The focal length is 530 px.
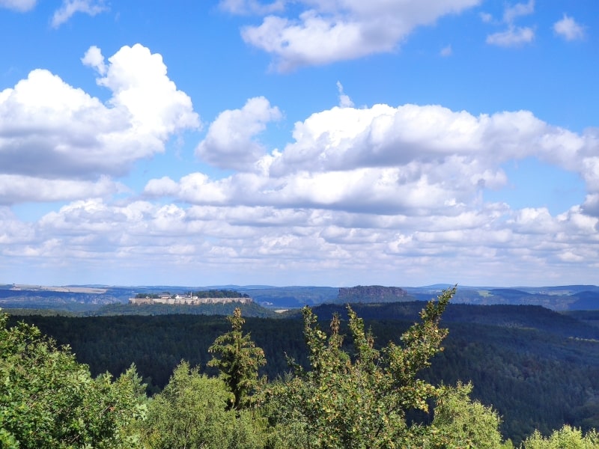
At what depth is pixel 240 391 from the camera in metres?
64.8

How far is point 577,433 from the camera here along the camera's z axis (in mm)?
78750

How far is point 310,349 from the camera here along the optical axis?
22.3 meters

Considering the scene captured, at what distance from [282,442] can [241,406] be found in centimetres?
1439

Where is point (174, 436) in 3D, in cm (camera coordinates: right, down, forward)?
(-1060, 1805, 4541)

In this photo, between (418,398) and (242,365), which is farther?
(242,365)

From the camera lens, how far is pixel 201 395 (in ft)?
164

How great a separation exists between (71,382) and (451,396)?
61737 millimetres

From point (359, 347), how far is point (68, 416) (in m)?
12.1

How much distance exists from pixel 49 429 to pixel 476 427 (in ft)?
216

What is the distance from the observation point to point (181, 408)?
4612 centimetres

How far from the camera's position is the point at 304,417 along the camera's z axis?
21.9m

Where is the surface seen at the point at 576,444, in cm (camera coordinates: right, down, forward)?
(3892, 3091, 7512)

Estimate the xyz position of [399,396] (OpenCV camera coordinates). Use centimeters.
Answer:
(376, 650, 2011)

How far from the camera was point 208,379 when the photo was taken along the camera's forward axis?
65688 mm

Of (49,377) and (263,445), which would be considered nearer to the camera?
(49,377)

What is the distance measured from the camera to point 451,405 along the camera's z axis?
69.8 meters

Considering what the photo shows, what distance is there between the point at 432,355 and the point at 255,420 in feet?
154

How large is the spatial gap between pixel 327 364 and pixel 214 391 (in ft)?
126

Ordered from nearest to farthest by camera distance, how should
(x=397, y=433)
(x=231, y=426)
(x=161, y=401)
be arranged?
1. (x=397, y=433)
2. (x=231, y=426)
3. (x=161, y=401)

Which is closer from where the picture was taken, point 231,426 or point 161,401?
point 231,426

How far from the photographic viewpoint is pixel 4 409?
1839cm

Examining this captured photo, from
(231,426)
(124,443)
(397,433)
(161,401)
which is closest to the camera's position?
(397,433)
